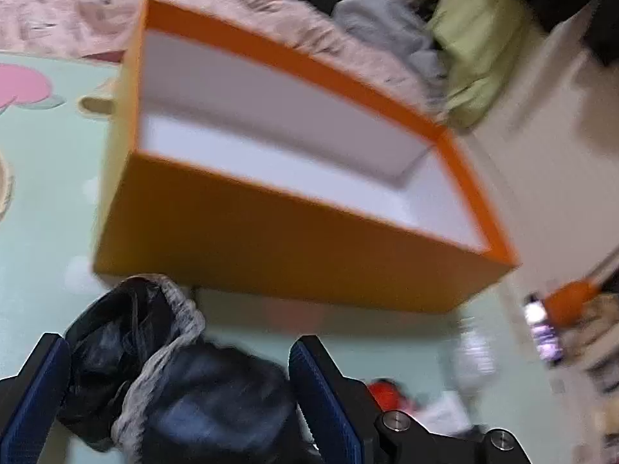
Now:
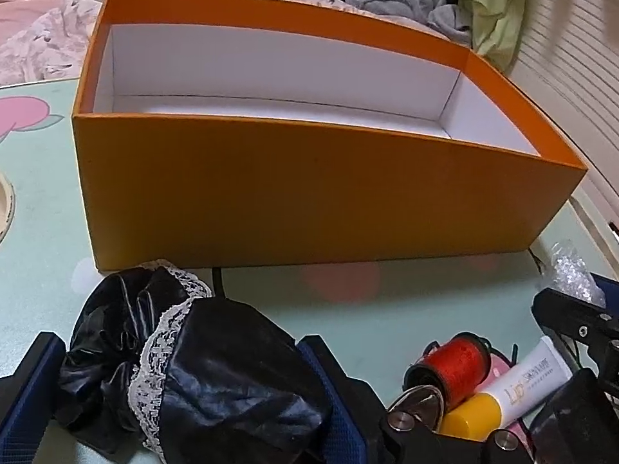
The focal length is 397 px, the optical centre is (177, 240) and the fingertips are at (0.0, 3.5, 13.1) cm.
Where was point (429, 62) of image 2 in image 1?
[406, 130]
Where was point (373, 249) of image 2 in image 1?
[324, 295]
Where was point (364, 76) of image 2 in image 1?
[347, 130]
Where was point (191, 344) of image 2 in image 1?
[188, 374]
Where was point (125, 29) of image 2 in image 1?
[156, 38]
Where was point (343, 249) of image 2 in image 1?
[300, 291]
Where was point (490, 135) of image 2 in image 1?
[442, 218]
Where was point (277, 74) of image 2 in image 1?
[272, 110]
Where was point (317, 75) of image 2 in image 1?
[306, 120]
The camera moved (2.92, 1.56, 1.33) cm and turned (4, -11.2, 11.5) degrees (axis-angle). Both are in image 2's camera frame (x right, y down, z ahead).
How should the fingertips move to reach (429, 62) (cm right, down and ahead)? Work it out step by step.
Match in image 1: (406, 130)
Lens distortion: too large to triangulate
Depth by eye ≈ 19.9 cm
Right of the camera ≈ 16.3 cm
Down from the camera ≈ -11.5 cm
Offset = (right, down, depth) - fingertips = (16.3, -11.5, 19.9) - (0.0, 3.5, 13.1) = (16.3, -15.0, 6.8) cm
Would closing now pinch that exact spot? no
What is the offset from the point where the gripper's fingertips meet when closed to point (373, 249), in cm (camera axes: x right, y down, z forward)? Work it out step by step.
Match in image 1: (324, 295)
Lens distortion: too large to triangulate
Depth by eye ≈ 14.5 cm
Right of the camera ≈ 7.9 cm
Down from the camera ≈ 0.3 cm
Offset = (right, down, depth) - fingertips = (7.9, 0.3, 14.5) - (0.0, 3.5, 13.1) = (7.9, -3.2, 1.4) cm
Would closing now pinch that exact spot? no
